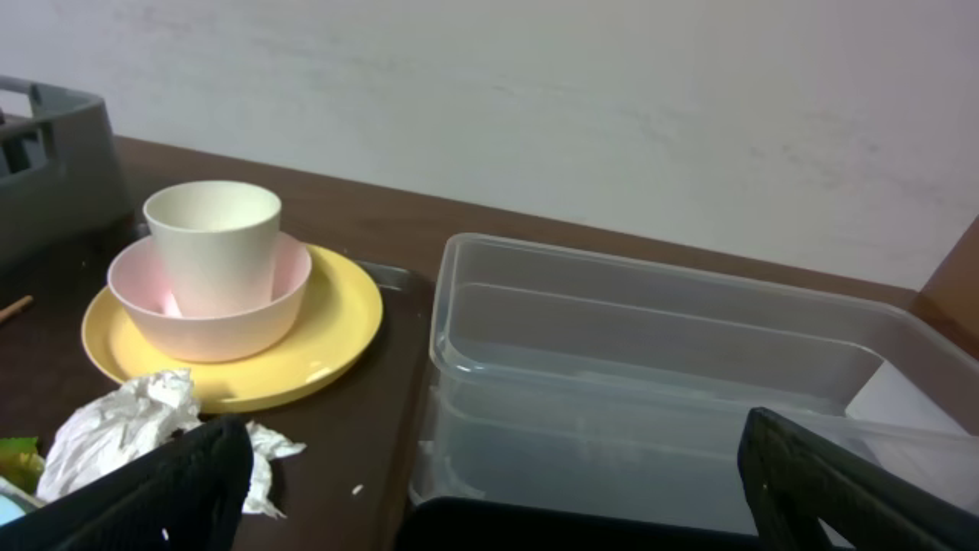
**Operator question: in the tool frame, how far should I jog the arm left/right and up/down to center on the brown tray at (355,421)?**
left 79 mm, then down 133 mm

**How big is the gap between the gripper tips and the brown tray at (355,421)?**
approx 223 mm

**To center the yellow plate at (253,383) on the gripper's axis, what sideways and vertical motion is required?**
left 144 mm, then down 116 mm

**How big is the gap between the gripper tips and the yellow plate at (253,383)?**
approx 255 mm

